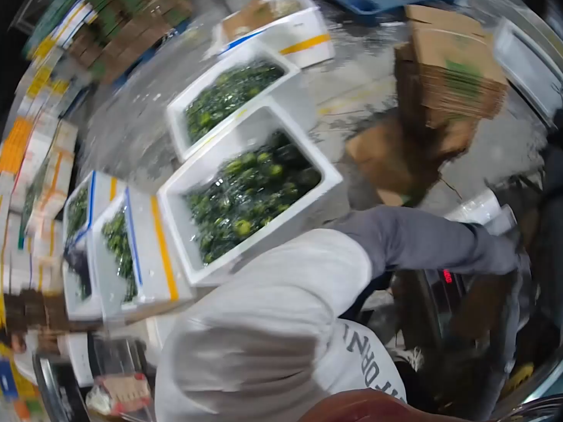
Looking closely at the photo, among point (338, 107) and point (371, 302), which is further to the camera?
point (338, 107)

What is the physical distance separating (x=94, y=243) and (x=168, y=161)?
0.604 meters

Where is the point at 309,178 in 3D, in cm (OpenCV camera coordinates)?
(8.1, -9.2, 66.4)

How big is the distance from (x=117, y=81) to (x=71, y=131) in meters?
0.736

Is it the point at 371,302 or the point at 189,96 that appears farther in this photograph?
the point at 189,96

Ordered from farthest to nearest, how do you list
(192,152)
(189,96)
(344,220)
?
1. (189,96)
2. (192,152)
3. (344,220)

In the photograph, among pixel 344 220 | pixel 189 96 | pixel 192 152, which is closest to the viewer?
pixel 344 220

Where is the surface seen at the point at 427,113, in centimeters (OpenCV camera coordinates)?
(41.8, -26.6, 52.9)

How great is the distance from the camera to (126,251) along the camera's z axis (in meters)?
0.926

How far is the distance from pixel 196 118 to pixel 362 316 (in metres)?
0.855

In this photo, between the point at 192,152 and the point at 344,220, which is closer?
the point at 344,220

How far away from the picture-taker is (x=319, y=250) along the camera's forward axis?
0.714 feet

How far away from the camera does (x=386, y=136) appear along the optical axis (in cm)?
70.6

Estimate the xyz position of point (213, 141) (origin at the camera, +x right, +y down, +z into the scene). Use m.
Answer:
(-0.211, -0.221, 0.698)

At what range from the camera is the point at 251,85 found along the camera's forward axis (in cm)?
72.9

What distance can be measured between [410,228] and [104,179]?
1.993 m

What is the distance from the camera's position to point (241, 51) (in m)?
0.803

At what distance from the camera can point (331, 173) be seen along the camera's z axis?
54.1 centimetres

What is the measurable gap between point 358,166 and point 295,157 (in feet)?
0.699

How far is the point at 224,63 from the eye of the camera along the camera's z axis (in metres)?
0.824

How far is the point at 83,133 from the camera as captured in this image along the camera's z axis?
194.9 centimetres

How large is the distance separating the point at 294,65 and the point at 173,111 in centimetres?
51.0

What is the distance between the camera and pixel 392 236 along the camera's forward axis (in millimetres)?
266
